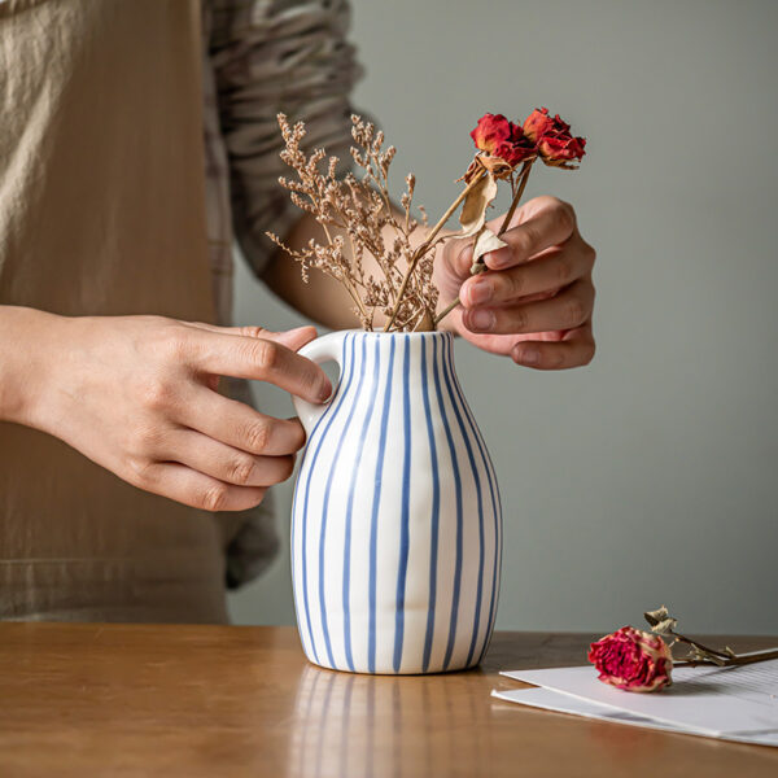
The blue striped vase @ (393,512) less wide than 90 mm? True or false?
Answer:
false
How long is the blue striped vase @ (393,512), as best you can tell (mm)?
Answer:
around 198 mm
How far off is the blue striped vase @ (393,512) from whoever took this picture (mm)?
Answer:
around 899 mm
